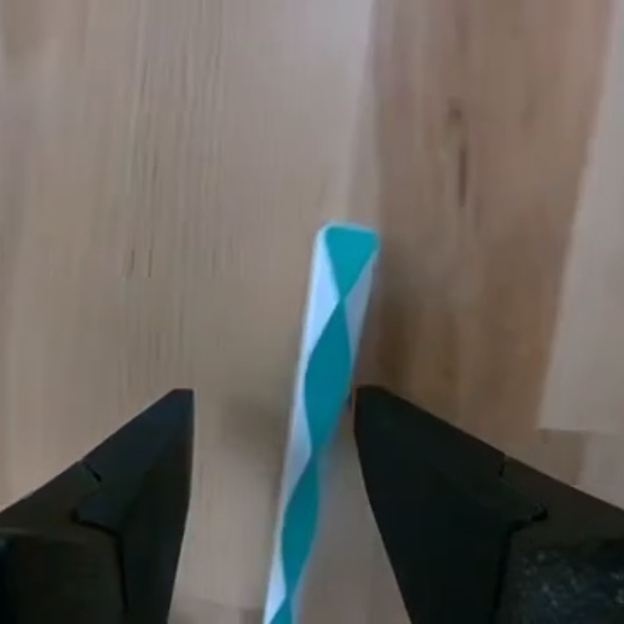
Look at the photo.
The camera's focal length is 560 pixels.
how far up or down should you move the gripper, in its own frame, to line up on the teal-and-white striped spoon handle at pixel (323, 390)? up by 0.008 m
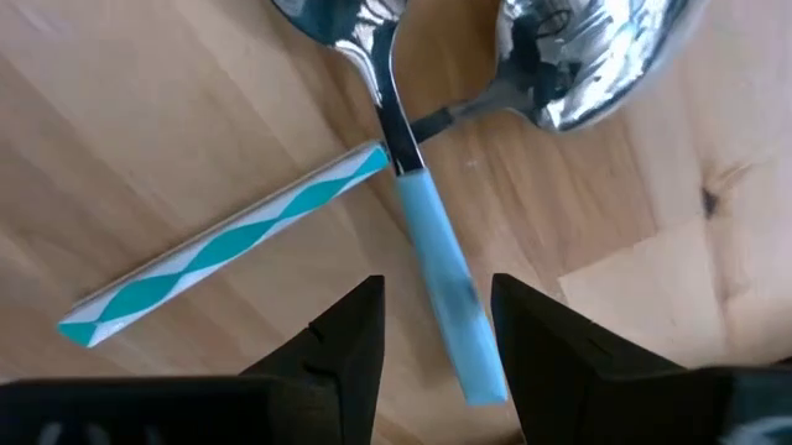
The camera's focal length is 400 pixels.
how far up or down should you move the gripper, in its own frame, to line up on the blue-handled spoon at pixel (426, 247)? up by 0.011 m
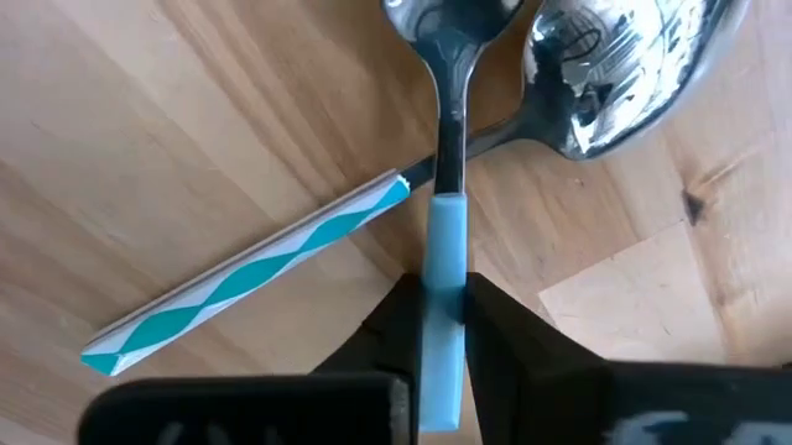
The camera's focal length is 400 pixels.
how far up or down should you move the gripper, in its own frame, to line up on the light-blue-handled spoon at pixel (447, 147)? up by 0.041 m
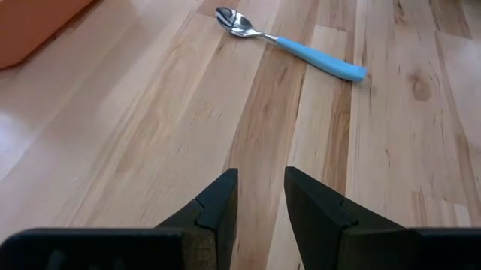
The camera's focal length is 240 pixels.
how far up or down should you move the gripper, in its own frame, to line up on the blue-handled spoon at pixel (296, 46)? up by 0.058 m
